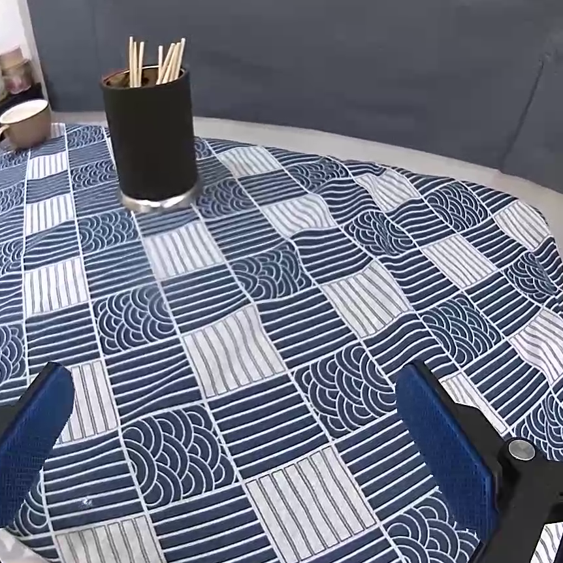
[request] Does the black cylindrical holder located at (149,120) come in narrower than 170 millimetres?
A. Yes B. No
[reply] A
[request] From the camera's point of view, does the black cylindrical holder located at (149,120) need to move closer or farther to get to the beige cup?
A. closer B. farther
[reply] B
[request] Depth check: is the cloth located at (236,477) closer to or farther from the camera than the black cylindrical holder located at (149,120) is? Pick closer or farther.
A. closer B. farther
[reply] A
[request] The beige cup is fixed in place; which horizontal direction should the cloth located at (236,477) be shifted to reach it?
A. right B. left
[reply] B
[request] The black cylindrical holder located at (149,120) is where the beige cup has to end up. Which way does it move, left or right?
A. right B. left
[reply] A
